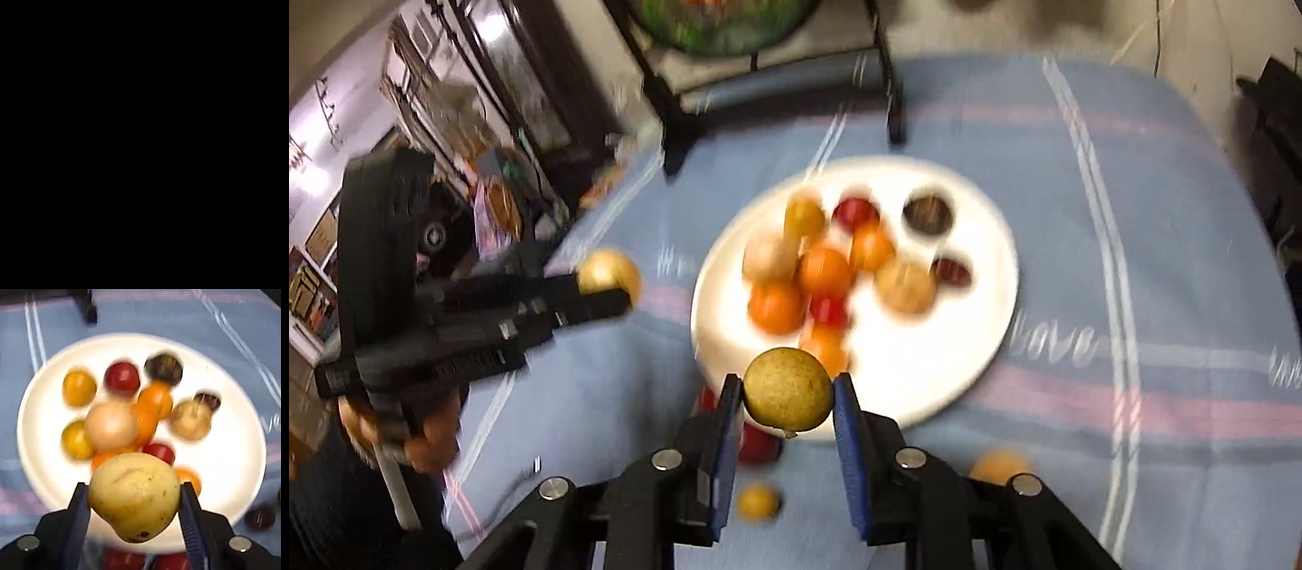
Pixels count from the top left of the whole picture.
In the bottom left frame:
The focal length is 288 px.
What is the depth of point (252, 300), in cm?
53.7
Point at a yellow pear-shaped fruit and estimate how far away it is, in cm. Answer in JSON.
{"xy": [134, 499], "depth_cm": 10.1}
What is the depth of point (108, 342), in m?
0.342
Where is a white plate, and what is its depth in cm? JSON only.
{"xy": [236, 419], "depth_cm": 32.2}
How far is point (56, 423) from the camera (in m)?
0.283
